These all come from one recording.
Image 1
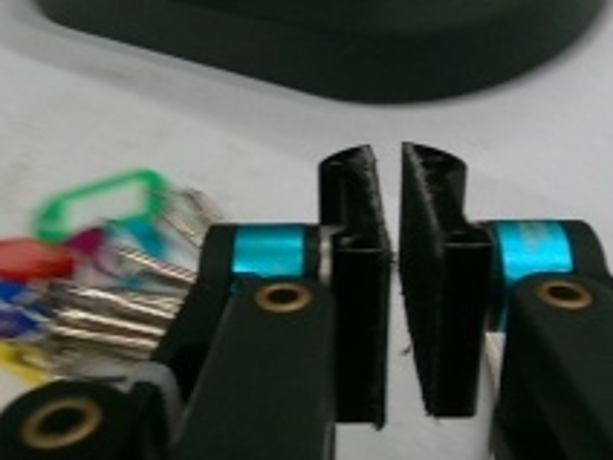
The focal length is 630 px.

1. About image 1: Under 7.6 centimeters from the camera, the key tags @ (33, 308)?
No.
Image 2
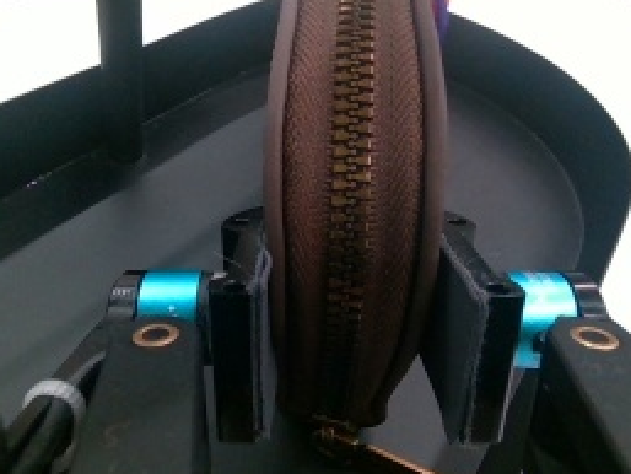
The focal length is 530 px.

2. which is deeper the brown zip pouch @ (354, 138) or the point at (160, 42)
The point at (160, 42).
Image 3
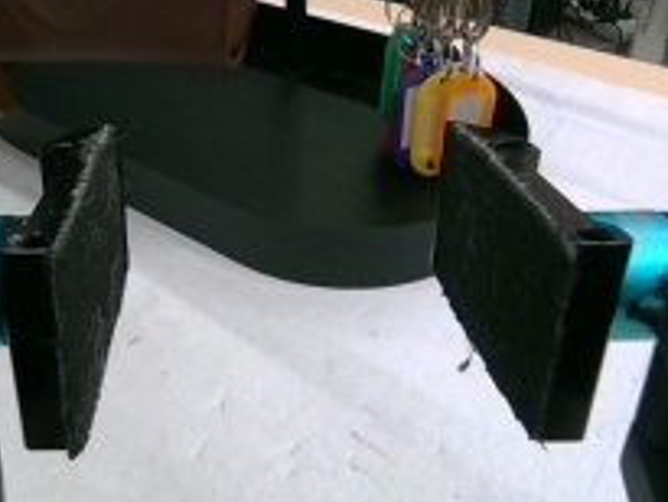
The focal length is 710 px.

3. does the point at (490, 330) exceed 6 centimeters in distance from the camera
Yes.
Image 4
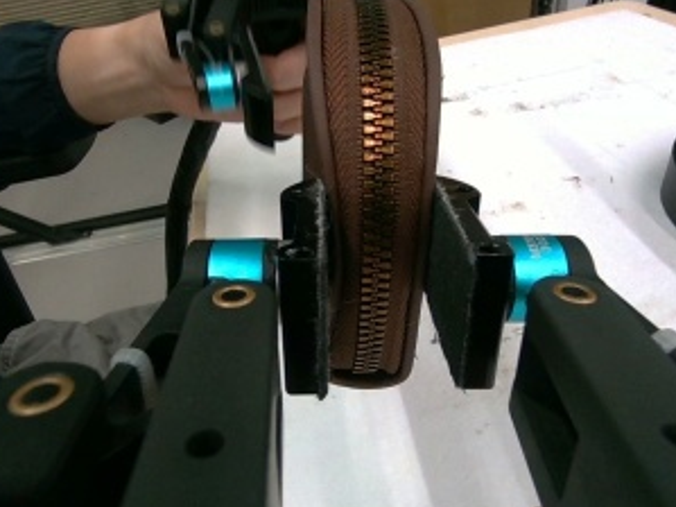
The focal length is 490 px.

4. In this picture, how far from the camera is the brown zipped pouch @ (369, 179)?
10 centimeters.
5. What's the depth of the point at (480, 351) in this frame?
9 centimeters.
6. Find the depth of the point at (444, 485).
20 centimeters.
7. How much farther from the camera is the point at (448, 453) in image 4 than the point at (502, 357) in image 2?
13 centimeters.
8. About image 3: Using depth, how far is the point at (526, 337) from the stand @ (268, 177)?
24 centimeters.
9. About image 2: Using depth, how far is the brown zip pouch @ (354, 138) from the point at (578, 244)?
14 centimeters.
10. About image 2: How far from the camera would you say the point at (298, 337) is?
9 centimeters.
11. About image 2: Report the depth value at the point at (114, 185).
17 centimeters.
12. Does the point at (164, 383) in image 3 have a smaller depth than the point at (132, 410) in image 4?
No.
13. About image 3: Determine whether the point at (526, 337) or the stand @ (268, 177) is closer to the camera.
The point at (526, 337).
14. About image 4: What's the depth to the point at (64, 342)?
40 centimeters.
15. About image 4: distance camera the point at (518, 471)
19 centimeters.
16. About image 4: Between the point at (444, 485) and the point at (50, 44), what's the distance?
37 centimeters.
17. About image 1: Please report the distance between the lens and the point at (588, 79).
20 centimeters.
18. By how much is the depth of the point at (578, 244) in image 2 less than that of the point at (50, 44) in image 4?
15 centimeters.
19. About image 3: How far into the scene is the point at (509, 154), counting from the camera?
10 centimeters.
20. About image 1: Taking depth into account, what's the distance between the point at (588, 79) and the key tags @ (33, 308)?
18 centimeters.
